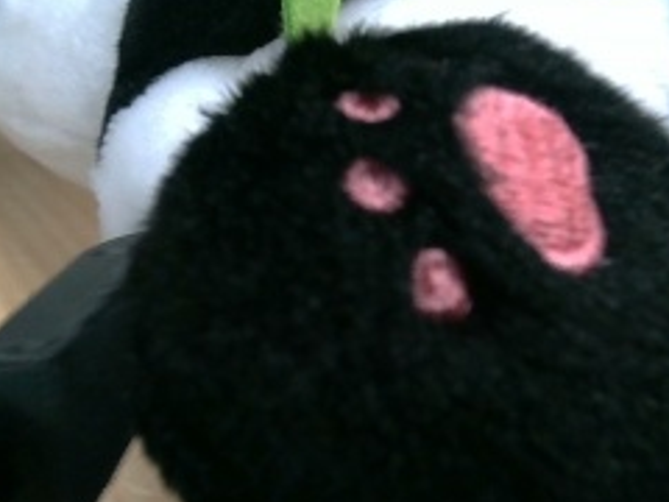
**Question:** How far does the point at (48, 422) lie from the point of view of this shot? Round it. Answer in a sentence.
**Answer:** The distance between the camera and the point at (48, 422) comes out to 7 centimeters.

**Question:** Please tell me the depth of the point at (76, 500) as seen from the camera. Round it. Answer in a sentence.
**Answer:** The distance between the camera and the point at (76, 500) comes out to 7 centimeters.

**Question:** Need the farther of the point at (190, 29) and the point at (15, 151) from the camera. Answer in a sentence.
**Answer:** Between the point at (15, 151) and the point at (190, 29), the one that lies farther from the camera is the point at (15, 151).

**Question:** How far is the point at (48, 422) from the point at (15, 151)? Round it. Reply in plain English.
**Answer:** Straight-line distance, the point at (48, 422) to the point at (15, 151): 17 centimeters.

